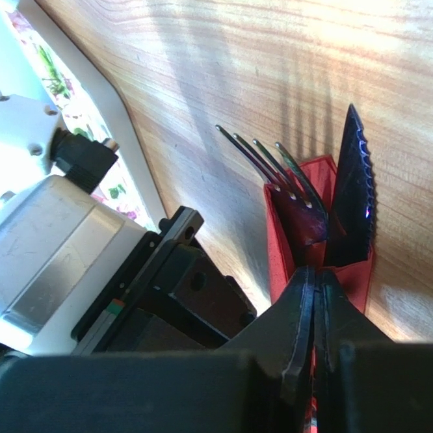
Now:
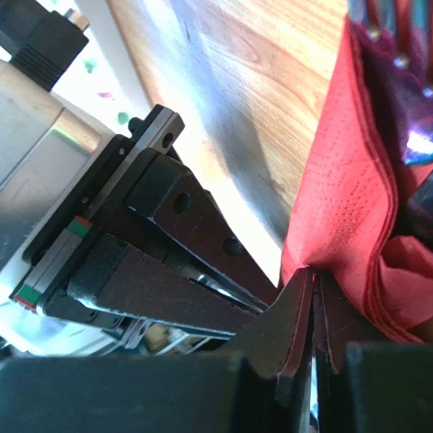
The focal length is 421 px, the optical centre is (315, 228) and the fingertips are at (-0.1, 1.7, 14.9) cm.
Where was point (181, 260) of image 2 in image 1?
[200, 331]
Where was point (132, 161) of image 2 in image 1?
[158, 250]
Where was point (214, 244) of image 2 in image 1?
[229, 317]
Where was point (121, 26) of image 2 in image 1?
[151, 167]
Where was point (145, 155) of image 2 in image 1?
[169, 244]
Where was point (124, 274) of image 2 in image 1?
[151, 341]
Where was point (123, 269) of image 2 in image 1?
[150, 337]
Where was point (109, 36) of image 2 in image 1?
[141, 173]
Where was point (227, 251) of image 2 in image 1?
[242, 324]
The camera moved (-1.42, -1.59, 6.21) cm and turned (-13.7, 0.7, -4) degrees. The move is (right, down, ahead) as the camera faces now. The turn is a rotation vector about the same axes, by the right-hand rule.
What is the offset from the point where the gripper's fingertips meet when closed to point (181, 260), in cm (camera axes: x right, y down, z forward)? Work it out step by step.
Match in image 1: (200, 331)
Lens distortion: small
Without the rotation = (200, 331) rotated by (13.7, -0.7, 4) degrees = (194, 220)
Disparity in y = 220 - 260 = -40 px
Pixels from centre = 220 - 228 = -8 px
Depth = (focal length · move down - pixels from centre · move ahead) / disparity = (421 · (-1.59) - (-8) · 6.21) / (-40) = (-669.39 - (-49.68)) / (-40) = -619.71 / (-40) = 15.5 cm
Right of the camera = (x - centre x) · depth / focal length = (181 - 315) · 15.5 / 421 = -4.9 cm
Down from the camera = (y - centre y) · depth / focal length = (260 - 228) · 15.5 / 421 = 1.2 cm
From the fingertips = (right, down, depth) - fingertips = (-4.9, 1.2, 15.5) - (-0.1, 1.7, 14.9) = (-4.8, -0.5, 0.6) cm
If I closed now, would that point be between the fingertips? maybe
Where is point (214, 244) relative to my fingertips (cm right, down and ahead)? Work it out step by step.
Match in image 1: (229, 317)
Lens distortion: small
Without the rotation = (229, 317) rotated by (13.7, -0.7, 4) degrees = (223, 209)
Disparity in y = 209 - 244 = -35 px
Pixels from centre = 209 - 228 = -19 px
Depth = (focal length · move down - pixels from centre · move ahead) / disparity = (421 · (-1.59) - (-19) · 6.21) / (-35) = (-669.39 - (-117.99)) / (-35) = -551.4 / (-35) = 15.8 cm
Right of the camera = (x - centre x) · depth / focal length = (214 - 315) · 15.8 / 421 = -3.8 cm
Down from the camera = (y - centre y) · depth / focal length = (244 - 228) · 15.8 / 421 = 0.6 cm
From the fingertips = (right, down, depth) - fingertips = (-3.8, 0.6, 15.8) - (-0.1, 1.7, 14.9) = (-3.7, -1.1, 0.9) cm
If I closed now, would that point be between the fingertips? maybe
